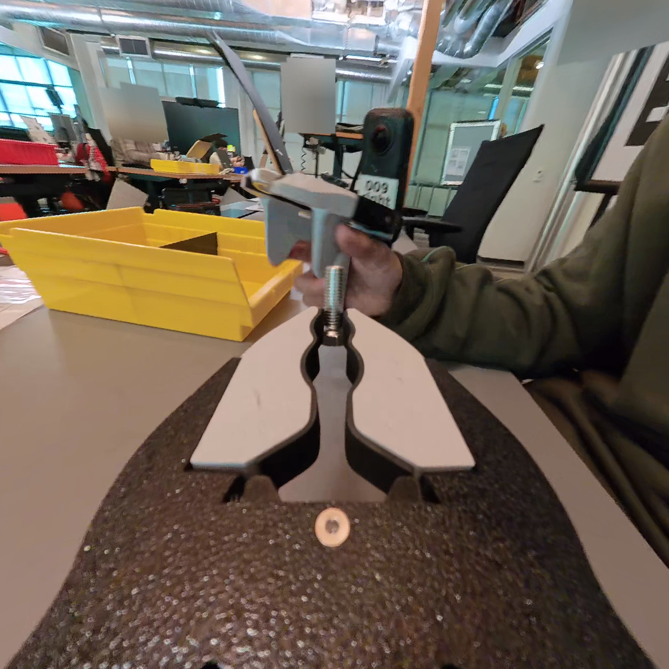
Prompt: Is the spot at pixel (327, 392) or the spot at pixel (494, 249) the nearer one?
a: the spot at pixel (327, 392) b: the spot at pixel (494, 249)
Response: a: the spot at pixel (327, 392)

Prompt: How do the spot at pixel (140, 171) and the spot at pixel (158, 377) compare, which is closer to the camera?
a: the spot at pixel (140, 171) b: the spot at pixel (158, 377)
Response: b: the spot at pixel (158, 377)

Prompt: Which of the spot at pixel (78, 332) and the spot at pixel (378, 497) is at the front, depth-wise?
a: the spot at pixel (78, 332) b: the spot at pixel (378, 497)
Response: b: the spot at pixel (378, 497)

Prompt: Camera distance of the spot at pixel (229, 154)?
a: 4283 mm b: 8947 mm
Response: a: 4283 mm

